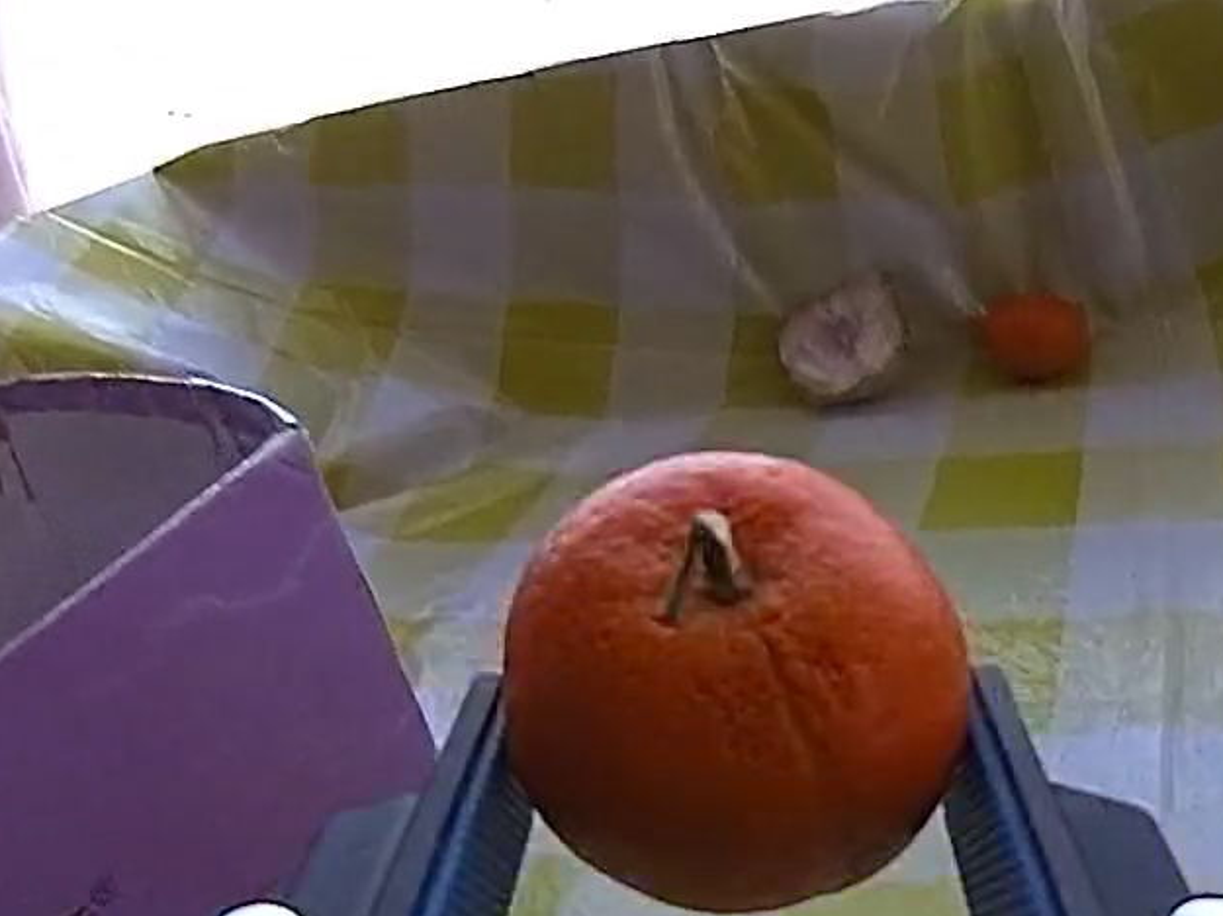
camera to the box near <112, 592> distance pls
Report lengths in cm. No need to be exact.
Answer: 24 centimetres, roughly.
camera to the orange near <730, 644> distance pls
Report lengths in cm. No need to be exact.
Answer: 10 centimetres, roughly.
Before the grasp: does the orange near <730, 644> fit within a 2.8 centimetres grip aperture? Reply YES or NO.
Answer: NO
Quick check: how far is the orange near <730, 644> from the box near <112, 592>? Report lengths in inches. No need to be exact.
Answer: About 8 inches, straight-line.
